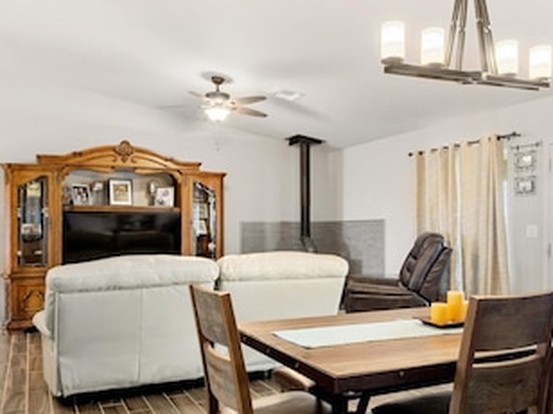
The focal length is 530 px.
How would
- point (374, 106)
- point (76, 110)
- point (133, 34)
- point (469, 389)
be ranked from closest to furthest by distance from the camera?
point (469, 389), point (133, 34), point (374, 106), point (76, 110)

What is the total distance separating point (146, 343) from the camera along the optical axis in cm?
354

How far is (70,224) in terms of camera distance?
619 cm

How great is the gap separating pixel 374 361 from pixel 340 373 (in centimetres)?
21

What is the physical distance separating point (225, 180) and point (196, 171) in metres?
0.62

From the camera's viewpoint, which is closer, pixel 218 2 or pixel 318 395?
pixel 318 395

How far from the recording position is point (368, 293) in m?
5.33

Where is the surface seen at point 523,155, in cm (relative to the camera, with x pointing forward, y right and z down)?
(479, 220, -45)

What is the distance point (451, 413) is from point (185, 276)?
2.27 m

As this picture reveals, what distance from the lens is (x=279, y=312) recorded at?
3852 millimetres

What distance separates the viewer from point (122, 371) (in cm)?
348

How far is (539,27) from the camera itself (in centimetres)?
346

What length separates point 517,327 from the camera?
1.66 metres

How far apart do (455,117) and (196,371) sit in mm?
3633

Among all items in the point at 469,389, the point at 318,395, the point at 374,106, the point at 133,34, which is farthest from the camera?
the point at 374,106

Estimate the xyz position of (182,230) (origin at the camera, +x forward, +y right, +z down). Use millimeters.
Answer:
(6613, -1167, 305)

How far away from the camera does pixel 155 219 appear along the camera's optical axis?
6.60 metres

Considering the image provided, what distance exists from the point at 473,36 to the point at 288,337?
2643 millimetres

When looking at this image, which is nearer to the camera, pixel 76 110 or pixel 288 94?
pixel 288 94

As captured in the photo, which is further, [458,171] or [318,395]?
[458,171]

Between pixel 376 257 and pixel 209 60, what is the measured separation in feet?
10.7

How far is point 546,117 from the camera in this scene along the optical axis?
15.1 feet

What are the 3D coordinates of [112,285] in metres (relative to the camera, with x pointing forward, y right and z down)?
(3.37, -1.04, 0.51)
